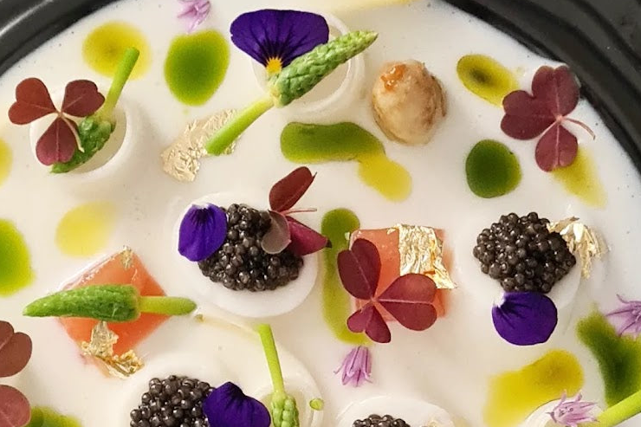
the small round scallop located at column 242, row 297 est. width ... 1.1 in
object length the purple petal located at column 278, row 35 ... 0.7 in
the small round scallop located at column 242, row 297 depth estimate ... 9.8 in
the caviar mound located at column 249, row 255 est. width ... 0.6 in
